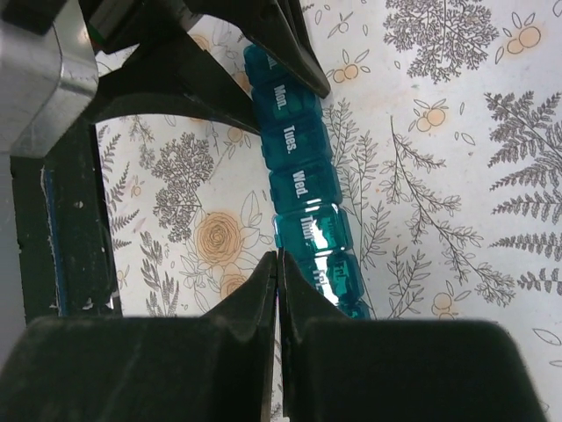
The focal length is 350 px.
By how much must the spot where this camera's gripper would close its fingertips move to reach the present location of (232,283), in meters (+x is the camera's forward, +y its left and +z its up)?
(0.097, 0.034, -0.030)

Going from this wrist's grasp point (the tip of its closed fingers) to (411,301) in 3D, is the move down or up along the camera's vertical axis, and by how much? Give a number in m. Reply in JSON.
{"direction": "down", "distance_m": 0.030}

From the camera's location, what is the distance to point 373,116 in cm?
21.2

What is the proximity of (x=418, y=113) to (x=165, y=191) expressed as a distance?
193 mm

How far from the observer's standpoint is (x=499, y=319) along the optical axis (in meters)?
0.179

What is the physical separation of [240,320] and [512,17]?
0.710 feet

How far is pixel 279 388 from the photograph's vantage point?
0.743ft

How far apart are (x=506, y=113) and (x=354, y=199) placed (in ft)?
0.306

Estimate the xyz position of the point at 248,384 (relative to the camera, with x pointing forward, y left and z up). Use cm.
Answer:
(6.2, 0.6, -3.1)

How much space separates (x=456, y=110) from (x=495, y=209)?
59 millimetres

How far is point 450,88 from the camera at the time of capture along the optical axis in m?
0.196

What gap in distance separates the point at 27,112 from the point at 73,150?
11.05 inches

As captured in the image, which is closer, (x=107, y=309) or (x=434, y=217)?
(x=434, y=217)

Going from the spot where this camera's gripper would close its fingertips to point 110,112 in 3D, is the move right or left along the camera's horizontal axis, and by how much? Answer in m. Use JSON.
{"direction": "left", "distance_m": 0.074}

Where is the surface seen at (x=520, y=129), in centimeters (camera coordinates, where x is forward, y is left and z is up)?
(18.1, -12.6, 4.5)

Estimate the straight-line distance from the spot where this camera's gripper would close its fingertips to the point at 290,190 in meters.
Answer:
0.067

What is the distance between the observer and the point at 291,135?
20.8 cm

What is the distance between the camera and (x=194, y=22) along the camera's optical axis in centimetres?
19.8

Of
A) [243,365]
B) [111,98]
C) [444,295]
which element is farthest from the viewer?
[444,295]

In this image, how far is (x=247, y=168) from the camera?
0.247 m

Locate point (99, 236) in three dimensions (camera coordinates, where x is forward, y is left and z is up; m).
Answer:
(0.309, 0.164, -0.019)

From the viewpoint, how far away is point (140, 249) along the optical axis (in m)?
0.283

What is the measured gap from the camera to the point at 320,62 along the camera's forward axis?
0.750 feet

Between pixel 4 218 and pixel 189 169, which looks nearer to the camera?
pixel 189 169

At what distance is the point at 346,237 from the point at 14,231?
1.165ft

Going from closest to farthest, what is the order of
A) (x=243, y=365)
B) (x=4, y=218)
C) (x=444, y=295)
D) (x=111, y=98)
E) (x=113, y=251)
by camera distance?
(x=243, y=365)
(x=111, y=98)
(x=444, y=295)
(x=113, y=251)
(x=4, y=218)
